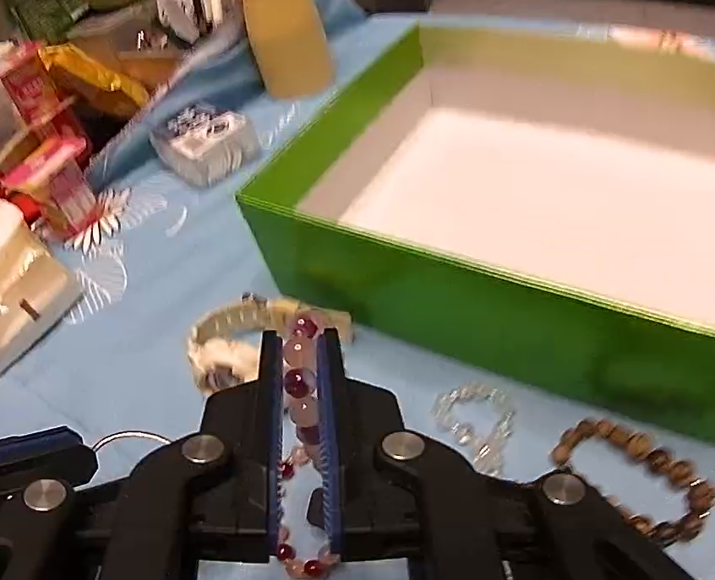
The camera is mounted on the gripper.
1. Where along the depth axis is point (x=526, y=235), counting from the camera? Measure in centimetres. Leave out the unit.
28.7
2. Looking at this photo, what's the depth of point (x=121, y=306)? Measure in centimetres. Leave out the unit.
31.7
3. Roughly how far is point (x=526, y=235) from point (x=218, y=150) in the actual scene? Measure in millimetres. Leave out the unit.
234
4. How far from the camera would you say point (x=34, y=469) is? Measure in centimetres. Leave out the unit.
15.5
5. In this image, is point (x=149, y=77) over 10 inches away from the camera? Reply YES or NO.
YES
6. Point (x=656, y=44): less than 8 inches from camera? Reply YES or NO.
NO
